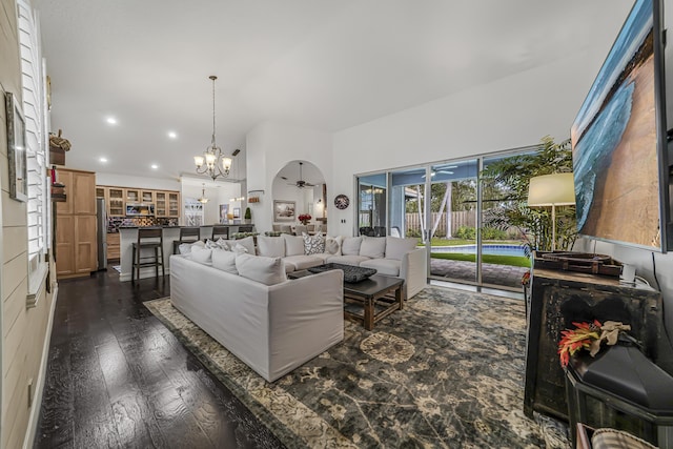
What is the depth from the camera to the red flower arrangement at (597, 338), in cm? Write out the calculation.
Edges: (557, 351), (629, 325)
True size across the view ≈ 33.0 cm
Apparent size = sqrt((629 - 557)^2 + (351 - 325)^2) = 77 px
Focal length ≈ 250 px
Distance from the camera = focal length * true size / apparent size = 250 * 33.0 / 77 = 107.1 cm
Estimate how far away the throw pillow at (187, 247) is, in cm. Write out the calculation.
Edges: (178, 250), (205, 246)
True size across the view ≈ 38.0 cm
Apparent size = sqrt((205 - 178)^2 + (250 - 246)^2) = 27 px
Distance from the camera = focal length * true size / apparent size = 250 * 38.0 / 27 = 351.9 cm
